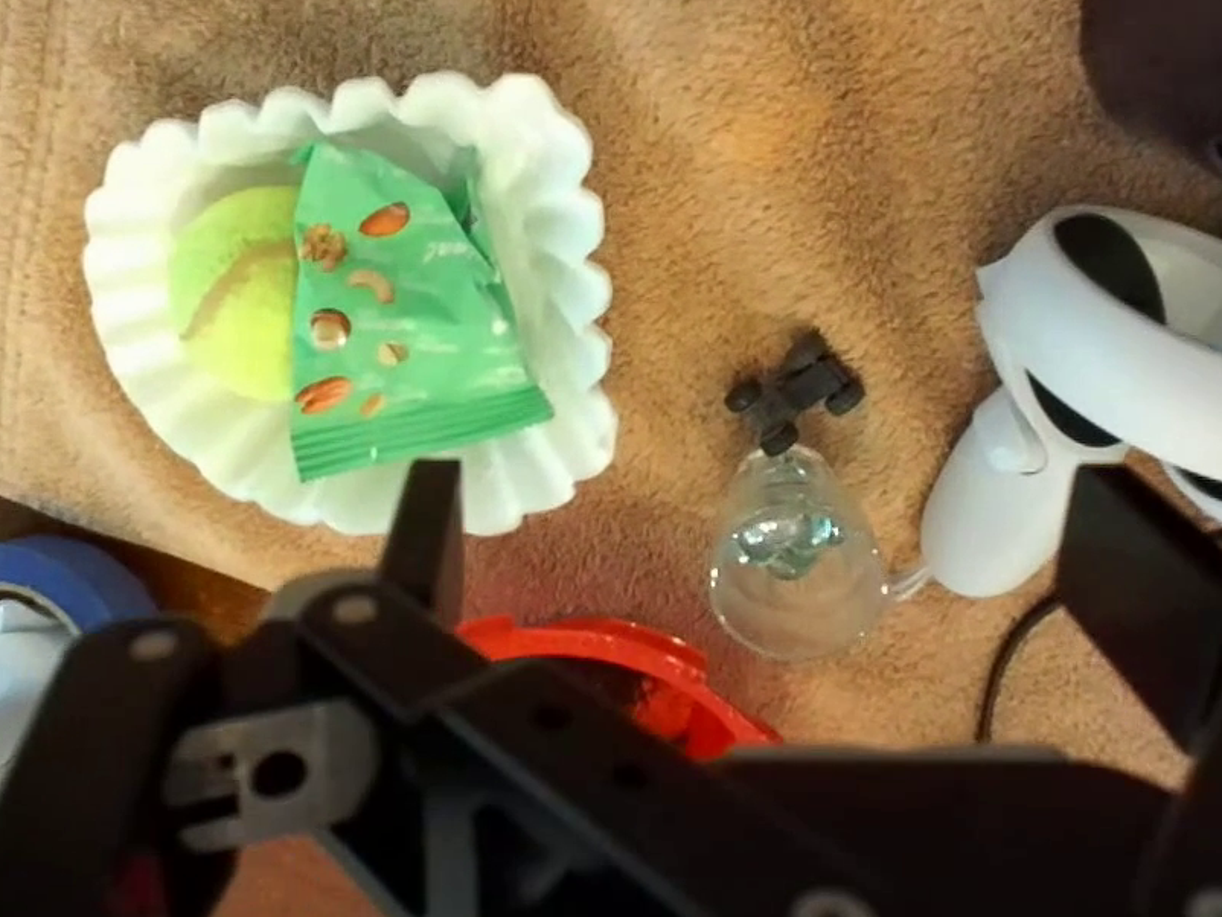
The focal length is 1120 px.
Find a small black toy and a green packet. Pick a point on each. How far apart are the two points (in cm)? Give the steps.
Small black toy: pixel (814, 380), depth ≈ 34.3 cm
Green packet: pixel (407, 360), depth ≈ 31.3 cm
Offset in the image plane ≈ 12.1 cm
Depth offset = 34.3 - 31.3 = 3.0 cm
Total distance = sqrt(offset in the image plane^2 + depth offset^2) = sqrt(12.1^2 + 3.0^2) = 12.5 cm
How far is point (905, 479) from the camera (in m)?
0.365
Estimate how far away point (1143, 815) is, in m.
0.088
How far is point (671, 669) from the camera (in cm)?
34.6
